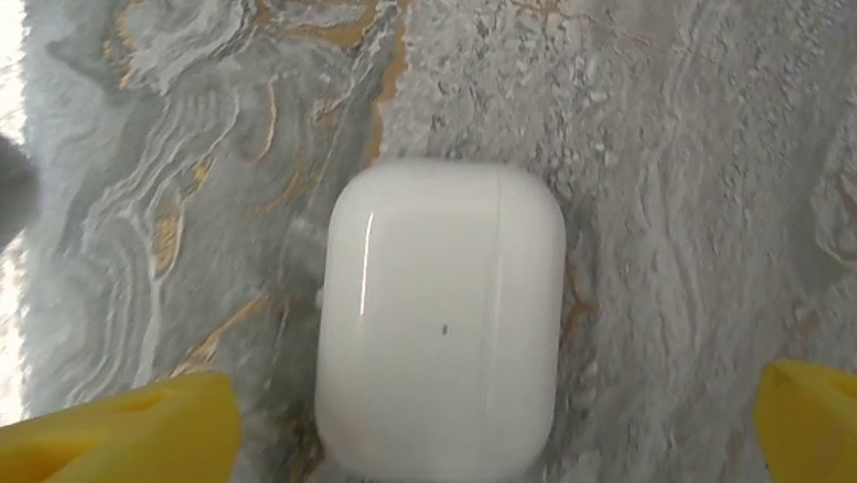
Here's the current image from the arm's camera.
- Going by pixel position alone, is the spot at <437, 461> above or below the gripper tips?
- In the frame, the spot at <437, 461> is below the gripper tips.
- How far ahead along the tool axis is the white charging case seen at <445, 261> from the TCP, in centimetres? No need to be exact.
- 2 cm more.
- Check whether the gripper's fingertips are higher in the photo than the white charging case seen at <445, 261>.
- No.
